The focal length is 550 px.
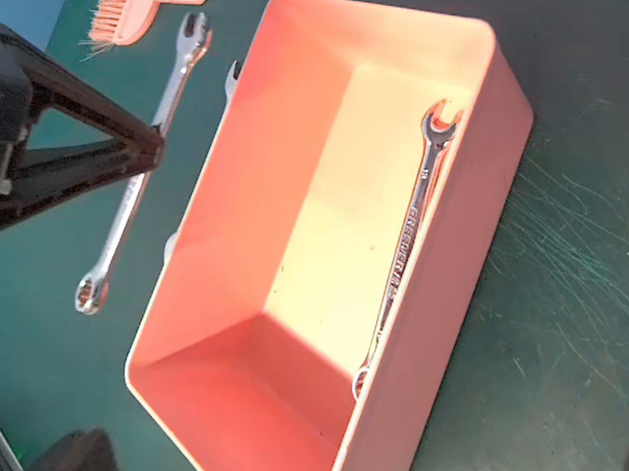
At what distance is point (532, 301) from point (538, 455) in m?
0.067

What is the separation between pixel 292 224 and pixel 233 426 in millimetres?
124

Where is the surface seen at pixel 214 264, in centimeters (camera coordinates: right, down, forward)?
(-6.0, 1.5, 35.2)

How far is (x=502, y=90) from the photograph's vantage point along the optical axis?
9.48 inches

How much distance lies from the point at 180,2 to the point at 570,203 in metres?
0.420

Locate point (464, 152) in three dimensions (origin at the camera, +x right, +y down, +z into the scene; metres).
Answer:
(0.065, -0.034, 0.231)

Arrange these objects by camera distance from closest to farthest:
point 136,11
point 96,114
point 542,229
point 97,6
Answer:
point 96,114, point 542,229, point 136,11, point 97,6

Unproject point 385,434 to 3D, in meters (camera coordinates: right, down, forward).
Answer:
(0.034, 0.083, 0.262)

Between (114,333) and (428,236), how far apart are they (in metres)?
0.356

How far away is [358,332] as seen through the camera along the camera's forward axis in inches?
13.39

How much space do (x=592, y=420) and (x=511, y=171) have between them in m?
0.116

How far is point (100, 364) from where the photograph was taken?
50.6 centimetres

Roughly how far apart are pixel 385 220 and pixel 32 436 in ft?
1.342

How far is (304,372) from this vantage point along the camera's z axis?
36.0 centimetres

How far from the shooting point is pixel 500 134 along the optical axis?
0.847 feet

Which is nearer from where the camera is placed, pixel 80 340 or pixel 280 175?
pixel 280 175

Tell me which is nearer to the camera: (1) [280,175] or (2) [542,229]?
(2) [542,229]

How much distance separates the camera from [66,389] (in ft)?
1.740

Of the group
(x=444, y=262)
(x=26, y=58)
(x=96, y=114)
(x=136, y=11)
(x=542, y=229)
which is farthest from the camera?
(x=136, y=11)

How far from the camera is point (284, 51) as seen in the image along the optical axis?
1.092 feet

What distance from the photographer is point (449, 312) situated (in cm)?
27.7

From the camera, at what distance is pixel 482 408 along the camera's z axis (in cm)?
28.7

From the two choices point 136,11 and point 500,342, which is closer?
point 500,342
